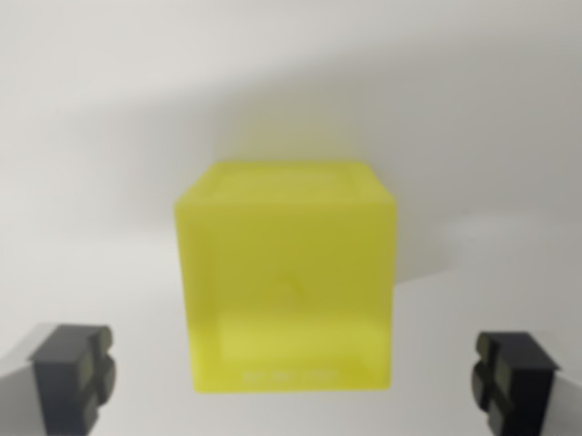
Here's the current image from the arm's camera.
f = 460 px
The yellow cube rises 0.053 meters from the table.
